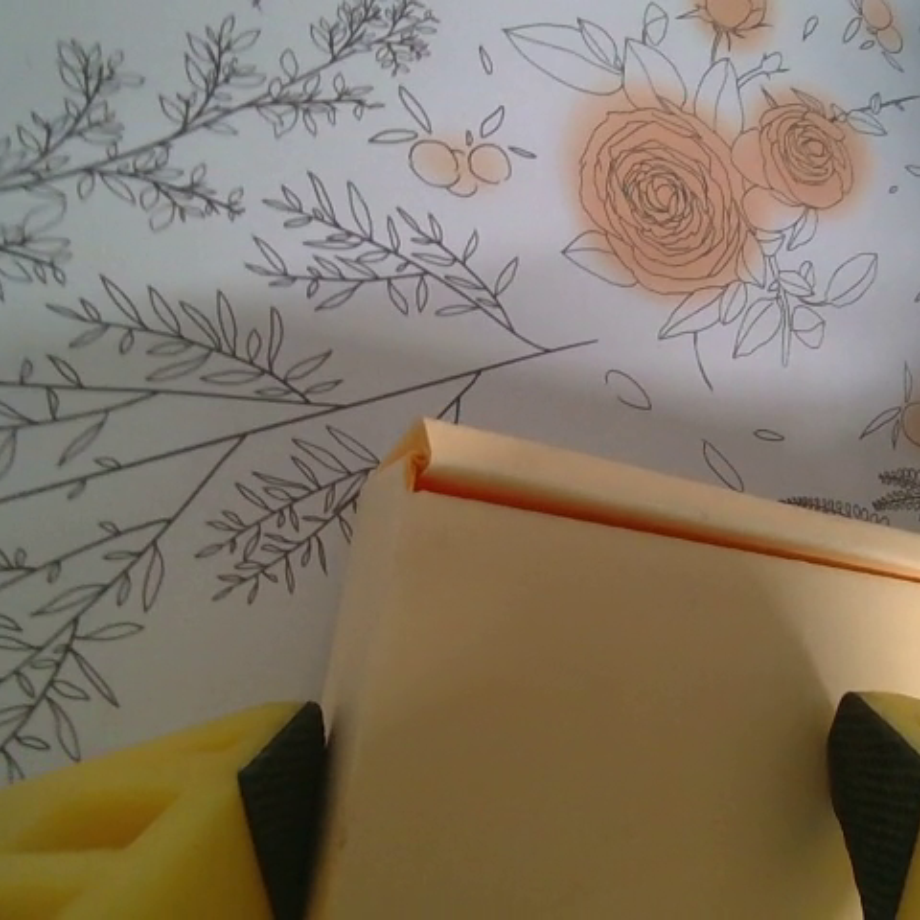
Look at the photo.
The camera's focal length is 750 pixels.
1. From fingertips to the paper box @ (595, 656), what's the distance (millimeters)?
Approximately 17 mm
